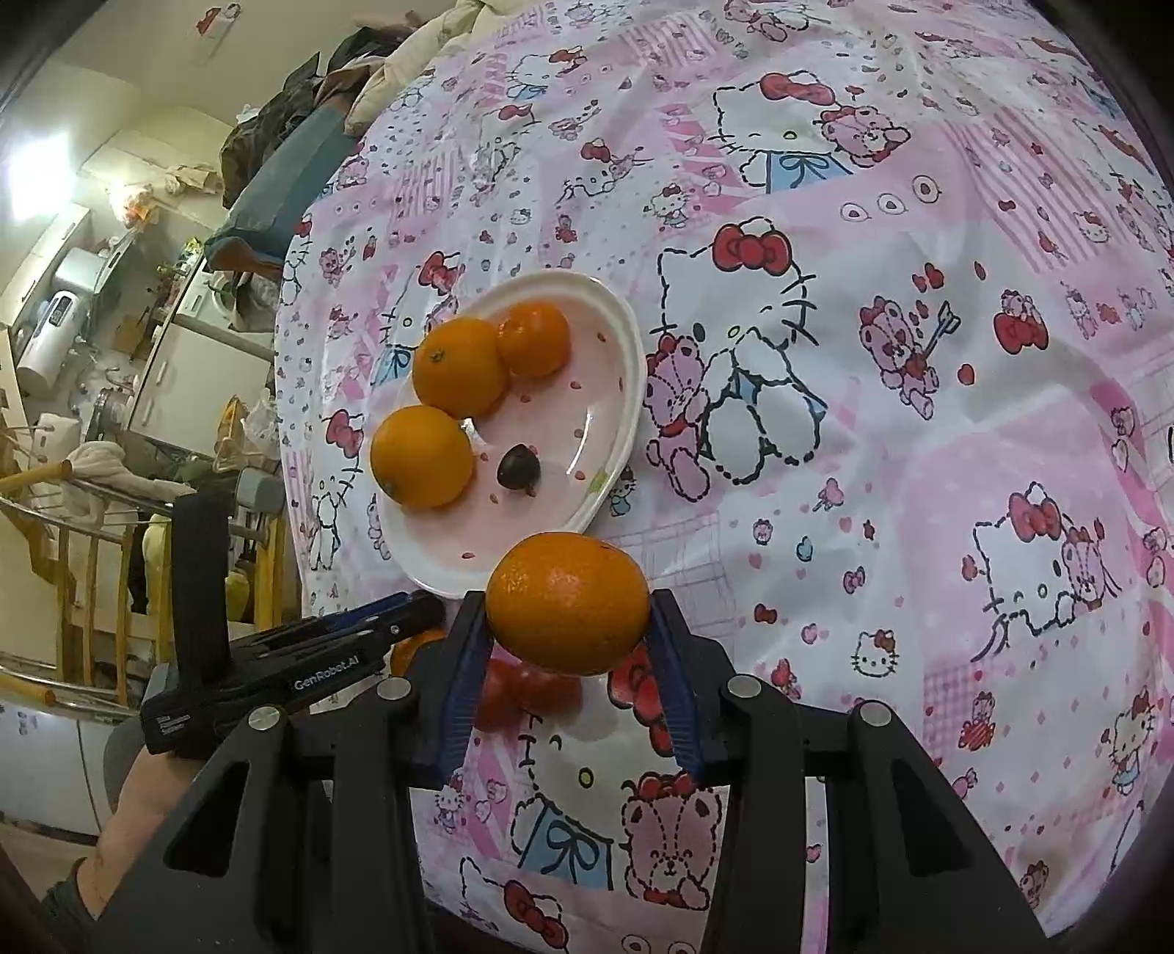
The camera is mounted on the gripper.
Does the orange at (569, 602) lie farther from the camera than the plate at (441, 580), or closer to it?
Closer

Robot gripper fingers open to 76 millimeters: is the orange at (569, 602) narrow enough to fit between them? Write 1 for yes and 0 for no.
1

